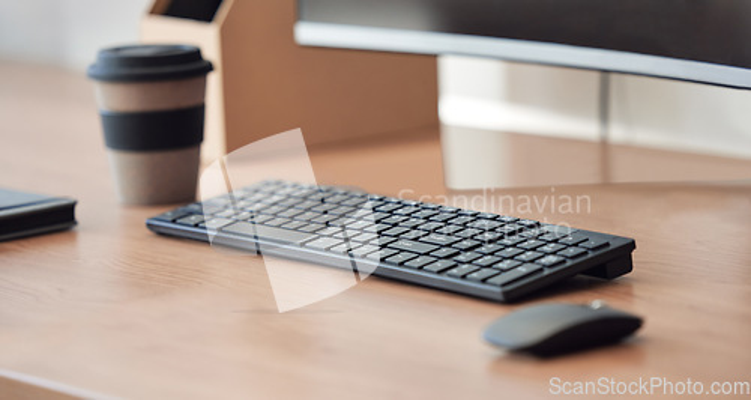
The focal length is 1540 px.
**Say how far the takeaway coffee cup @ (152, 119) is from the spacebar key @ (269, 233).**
roughly 205 millimetres

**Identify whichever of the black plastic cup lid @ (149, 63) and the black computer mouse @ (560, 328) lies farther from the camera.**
the black plastic cup lid

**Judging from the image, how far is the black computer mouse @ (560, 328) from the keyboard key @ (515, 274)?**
roughly 97 millimetres

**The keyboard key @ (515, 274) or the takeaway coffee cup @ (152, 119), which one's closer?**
the keyboard key

